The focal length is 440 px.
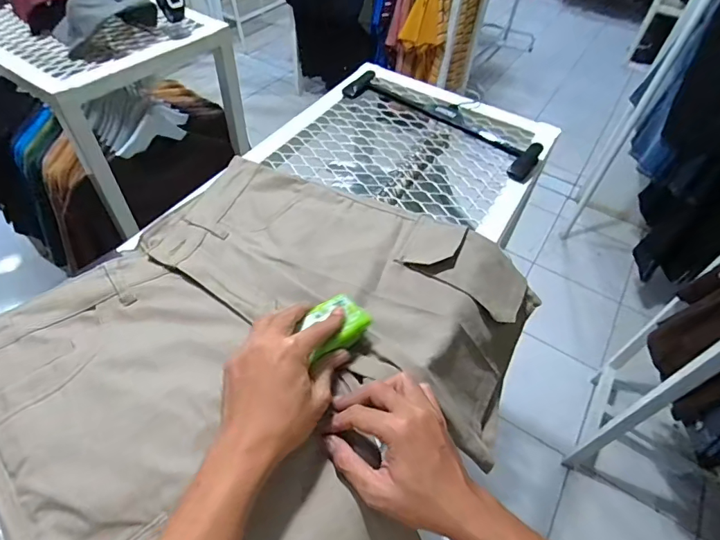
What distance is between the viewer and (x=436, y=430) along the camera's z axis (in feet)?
1.219

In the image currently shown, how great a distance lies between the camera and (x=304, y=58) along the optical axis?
253.4cm

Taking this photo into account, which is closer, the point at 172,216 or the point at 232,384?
the point at 232,384

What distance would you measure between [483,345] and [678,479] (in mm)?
1399

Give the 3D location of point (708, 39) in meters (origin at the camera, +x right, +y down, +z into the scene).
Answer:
(1.041, -0.689, 1.304)

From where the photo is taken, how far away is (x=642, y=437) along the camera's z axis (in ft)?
4.850

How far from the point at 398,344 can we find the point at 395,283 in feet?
0.261

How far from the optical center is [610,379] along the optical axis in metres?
1.578

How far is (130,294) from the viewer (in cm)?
47.6

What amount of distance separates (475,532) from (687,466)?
59.68 inches

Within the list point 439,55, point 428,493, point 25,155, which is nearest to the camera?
point 428,493

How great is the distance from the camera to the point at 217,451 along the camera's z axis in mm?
328

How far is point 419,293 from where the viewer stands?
0.507 metres

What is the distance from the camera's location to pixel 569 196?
2313mm

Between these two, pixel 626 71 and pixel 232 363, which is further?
pixel 626 71

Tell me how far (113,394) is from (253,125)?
2243 mm

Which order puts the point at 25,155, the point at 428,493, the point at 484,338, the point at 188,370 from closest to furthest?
the point at 428,493, the point at 188,370, the point at 484,338, the point at 25,155

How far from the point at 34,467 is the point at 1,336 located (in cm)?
15.2

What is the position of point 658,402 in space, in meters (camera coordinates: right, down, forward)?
(0.826, 0.367, 1.210)

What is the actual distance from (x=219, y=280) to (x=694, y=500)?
5.525 feet

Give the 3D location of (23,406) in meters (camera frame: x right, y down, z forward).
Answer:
(-0.311, 0.126, 0.404)

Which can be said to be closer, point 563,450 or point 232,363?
point 232,363

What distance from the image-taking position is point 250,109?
253.4 centimetres
